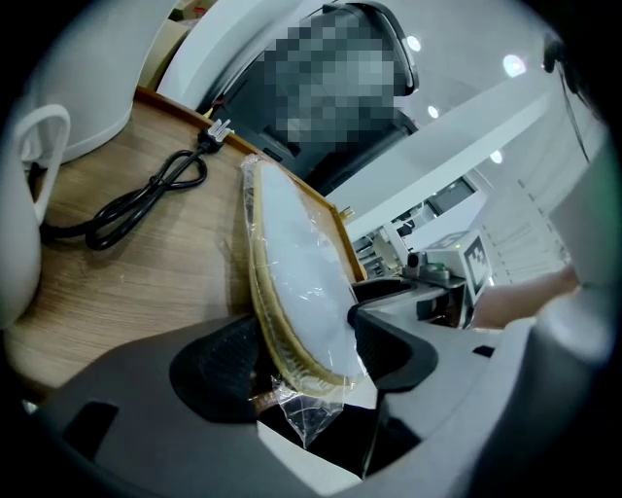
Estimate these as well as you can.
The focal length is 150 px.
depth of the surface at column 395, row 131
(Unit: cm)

72.2 cm.

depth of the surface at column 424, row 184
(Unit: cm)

52.6 cm.

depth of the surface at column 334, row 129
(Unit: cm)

58.6 cm.

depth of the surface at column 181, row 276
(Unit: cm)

8.0 cm.

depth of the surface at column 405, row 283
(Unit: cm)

16.3 cm.

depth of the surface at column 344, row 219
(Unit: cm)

35.4 cm.

